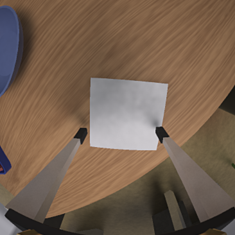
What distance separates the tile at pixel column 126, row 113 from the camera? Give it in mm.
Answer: 139 mm
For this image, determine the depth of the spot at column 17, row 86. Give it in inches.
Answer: 5.3 in
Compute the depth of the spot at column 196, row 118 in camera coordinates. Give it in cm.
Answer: 14.3 cm
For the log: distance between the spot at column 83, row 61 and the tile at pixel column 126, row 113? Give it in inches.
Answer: 2.9 in
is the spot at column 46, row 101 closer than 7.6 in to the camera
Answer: Yes
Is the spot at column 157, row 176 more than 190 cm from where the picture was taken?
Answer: No
